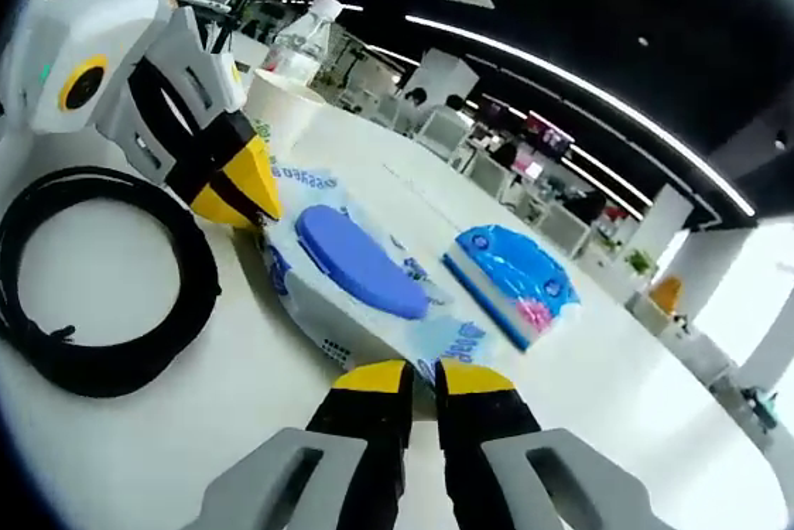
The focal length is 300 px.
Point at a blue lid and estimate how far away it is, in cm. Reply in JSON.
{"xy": [336, 243], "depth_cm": 17.8}
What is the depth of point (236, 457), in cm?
6.9
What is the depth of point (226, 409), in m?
0.083
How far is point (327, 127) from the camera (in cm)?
57.2
